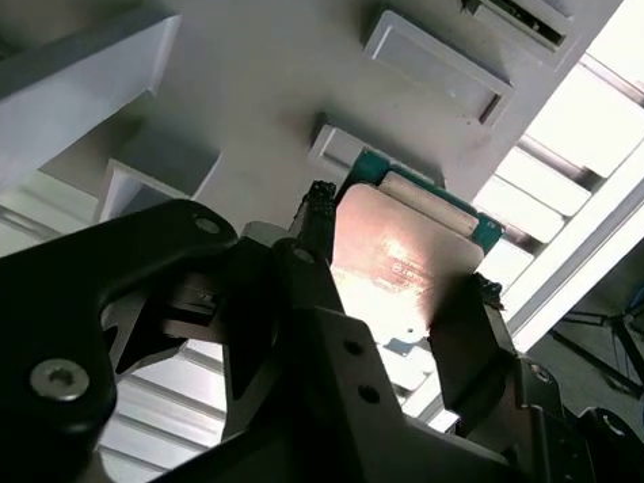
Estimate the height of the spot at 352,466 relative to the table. It's 18.5 centimeters up.
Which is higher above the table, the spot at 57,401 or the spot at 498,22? It's the spot at 57,401.
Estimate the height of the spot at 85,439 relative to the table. Its height is 18.6 centimeters.
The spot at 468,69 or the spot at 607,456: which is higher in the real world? It's the spot at 607,456.
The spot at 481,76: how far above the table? It's 1.5 centimeters up.
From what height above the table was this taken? It's 22.4 centimeters up.
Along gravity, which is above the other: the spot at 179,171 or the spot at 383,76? The spot at 179,171 is higher.
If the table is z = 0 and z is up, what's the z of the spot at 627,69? Its height is 0.0 centimeters.
